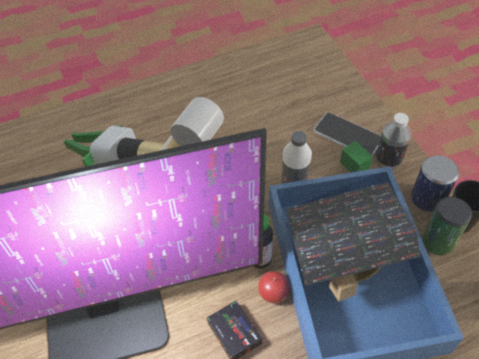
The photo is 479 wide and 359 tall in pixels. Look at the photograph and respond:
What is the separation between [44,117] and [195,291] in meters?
0.608

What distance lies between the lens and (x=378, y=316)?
3.603ft

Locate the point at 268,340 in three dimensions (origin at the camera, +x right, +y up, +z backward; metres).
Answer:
(0.054, -0.300, -1.077)

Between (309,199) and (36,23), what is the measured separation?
6.498ft

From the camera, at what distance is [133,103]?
4.720ft

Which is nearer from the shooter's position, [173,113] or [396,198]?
[396,198]

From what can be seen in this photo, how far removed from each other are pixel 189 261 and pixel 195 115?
0.864ft

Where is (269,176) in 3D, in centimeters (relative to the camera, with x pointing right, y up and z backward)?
(6.6, 0.6, -129.9)

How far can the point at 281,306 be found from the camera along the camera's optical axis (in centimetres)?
111.7

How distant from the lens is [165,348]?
1.071 m

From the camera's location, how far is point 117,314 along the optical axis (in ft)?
3.616

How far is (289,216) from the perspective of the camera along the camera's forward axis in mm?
1114

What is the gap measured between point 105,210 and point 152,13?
209.2 cm

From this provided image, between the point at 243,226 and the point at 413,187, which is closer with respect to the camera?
the point at 243,226

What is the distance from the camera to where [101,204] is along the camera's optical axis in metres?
0.808

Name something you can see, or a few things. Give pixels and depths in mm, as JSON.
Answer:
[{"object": "box", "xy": [234, 330], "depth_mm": 1062}, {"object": "monitor", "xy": [127, 241], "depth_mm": 902}]

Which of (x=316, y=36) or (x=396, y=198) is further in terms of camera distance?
(x=316, y=36)

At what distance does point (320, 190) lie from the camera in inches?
48.06
